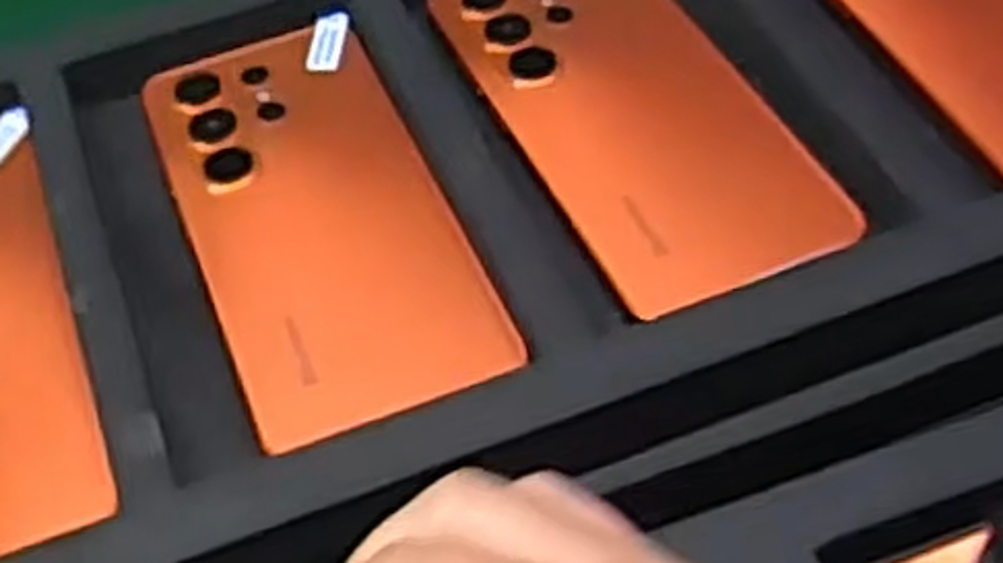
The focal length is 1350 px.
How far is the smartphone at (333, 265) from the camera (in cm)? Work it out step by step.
Opposite edges: (264, 38), (400, 412)
Physical size across the line of sight ≈ 12.4 cm
Size in the image = √((400 - 264)² + (412 - 38)²) = 398 px
Distance from the camera = focal length · physical size / size in the image = 1350 · 12.4 / 398 = 42.1 cm
